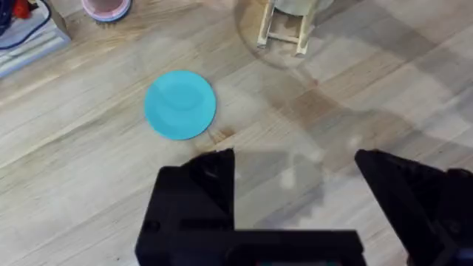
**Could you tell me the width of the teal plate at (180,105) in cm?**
The teal plate at (180,105): about 11.5 cm.

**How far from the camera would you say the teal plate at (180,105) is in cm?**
The camera is 43.7 cm from the teal plate at (180,105).

